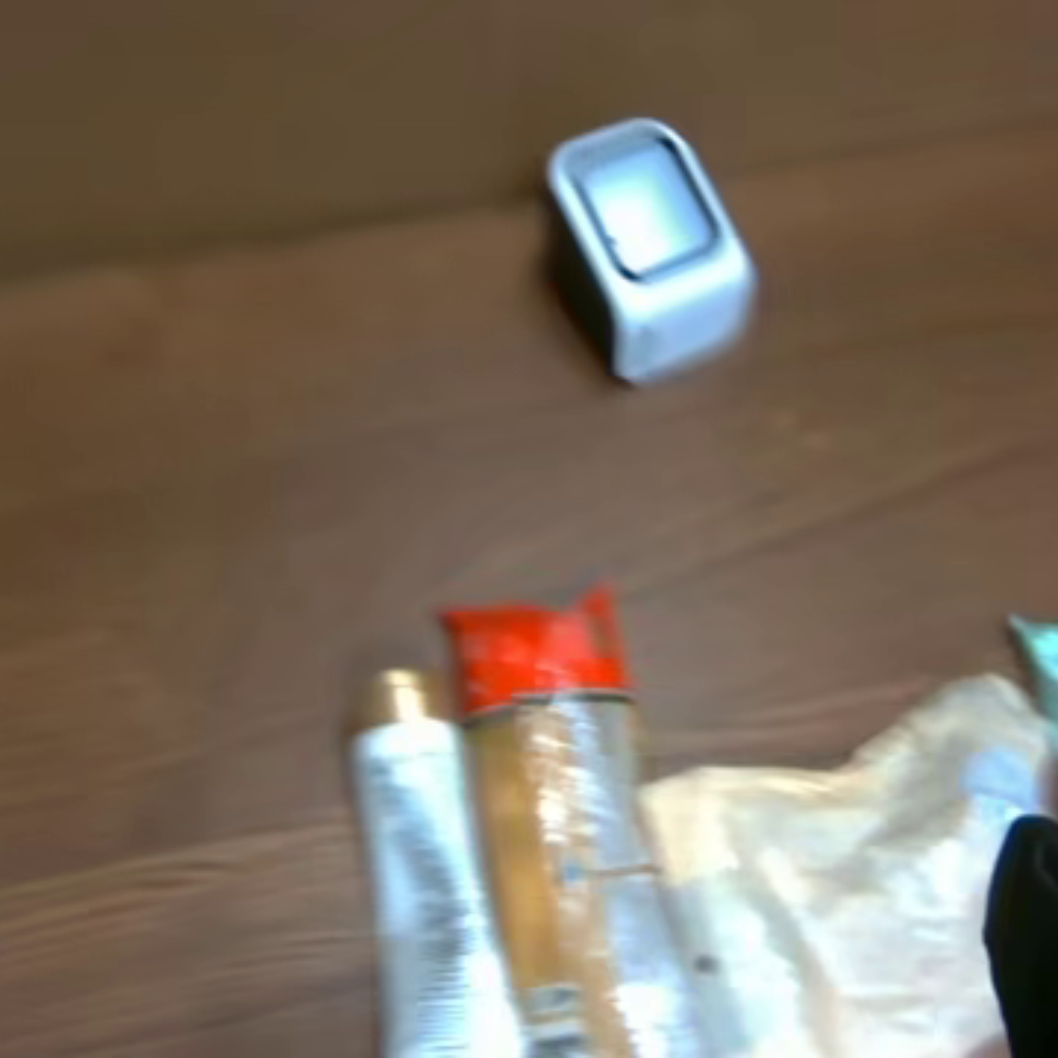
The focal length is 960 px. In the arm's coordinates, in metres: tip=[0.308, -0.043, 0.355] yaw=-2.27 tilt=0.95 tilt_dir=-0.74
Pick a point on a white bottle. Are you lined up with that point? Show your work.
White bottle: pixel (448, 1012)
Where the gripper would land, going straight down: (416, 995)
Error right in the image: about 0.013 m
Error up in the image: about -0.006 m
Image right, in the arm's axes = (cos(yaw), sin(yaw)) = (cos(-2.27), sin(-2.27)) = (-0.644, -0.765)
Image up, in the arm's axes = (-sin(yaw), cos(yaw)) = (0.765, -0.644)
Move = error right * image right + error up * image up = 0.013 * (-0.644, -0.765) + (-0.006) * (0.765, -0.644) = (-0.013, -0.006) m
New position = tip + move = (0.308, -0.043) + (-0.013, -0.006) = (0.295, -0.049) m
Length of the move = sqrt((-0.013)^2 + (-0.006)^2) = 0.014 m
Lined up (within 0.02 m)? 0.014 < 0.02, so yes
